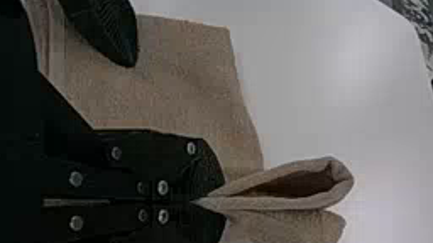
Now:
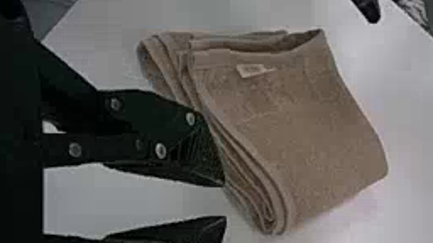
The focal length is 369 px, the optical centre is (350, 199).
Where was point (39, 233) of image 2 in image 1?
on the gripper
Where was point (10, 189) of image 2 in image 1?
on the gripper
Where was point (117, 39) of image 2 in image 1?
out of view
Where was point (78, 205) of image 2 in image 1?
out of view
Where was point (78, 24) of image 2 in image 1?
out of view
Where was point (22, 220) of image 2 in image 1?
on the gripper
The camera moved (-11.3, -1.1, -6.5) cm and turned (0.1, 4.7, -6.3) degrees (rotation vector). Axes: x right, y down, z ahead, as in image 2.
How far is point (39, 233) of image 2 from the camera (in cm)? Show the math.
Same point in image 1: it moves with the camera, so can't triangulate
Depth ≈ 9.7 cm
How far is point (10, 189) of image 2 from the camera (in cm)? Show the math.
Same point in image 1: it moves with the camera, so can't triangulate
Depth ≈ 9.0 cm
